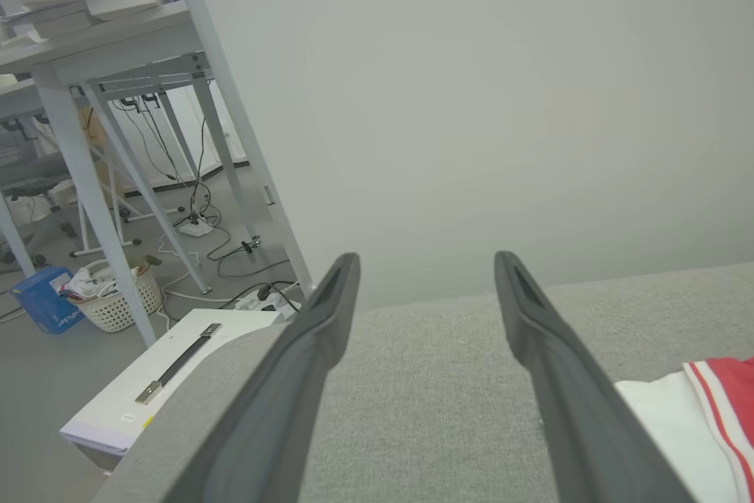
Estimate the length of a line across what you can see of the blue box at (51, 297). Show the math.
Physical size ≈ 21.2 cm
Edge pixels: (35, 273), (71, 326)
Size in pixels = √((71 - 35)² + (326 - 273)²) = 64 px
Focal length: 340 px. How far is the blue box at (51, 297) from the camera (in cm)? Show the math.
Distance = focal length × physical size / size in pixels = 340 × 21.2 / 64 = 112.6 cm
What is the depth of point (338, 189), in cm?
56.1
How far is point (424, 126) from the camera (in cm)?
49.5
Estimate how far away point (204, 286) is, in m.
1.198
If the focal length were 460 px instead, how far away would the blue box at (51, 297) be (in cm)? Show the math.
Distance = focal length × physical size / size in pixels = 460 × 21.2 / 64 = 152.4 cm
